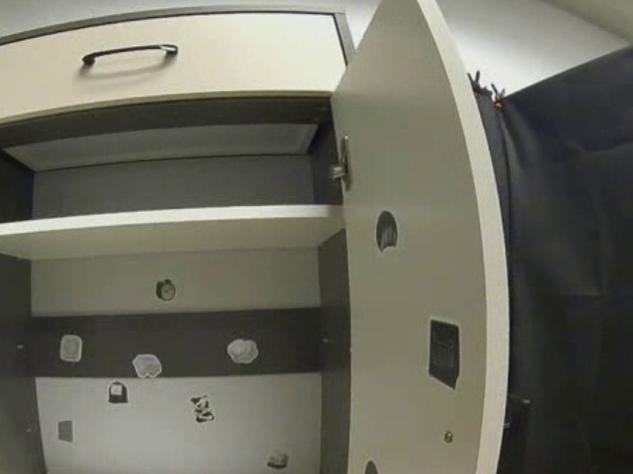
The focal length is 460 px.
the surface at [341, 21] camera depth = 20 in.
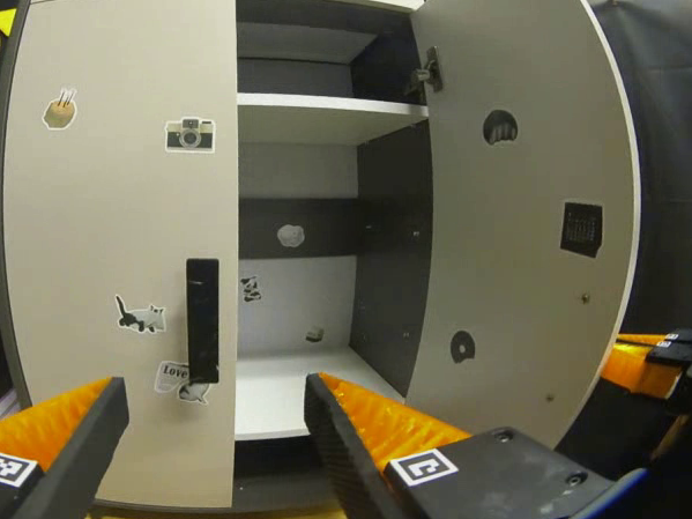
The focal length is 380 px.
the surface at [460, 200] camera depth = 16 in.
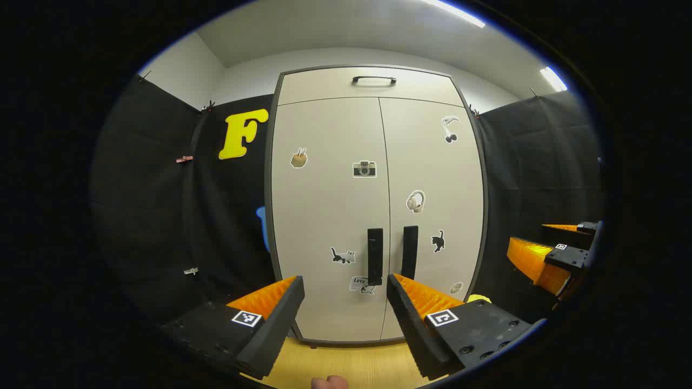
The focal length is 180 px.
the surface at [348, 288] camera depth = 14 in.
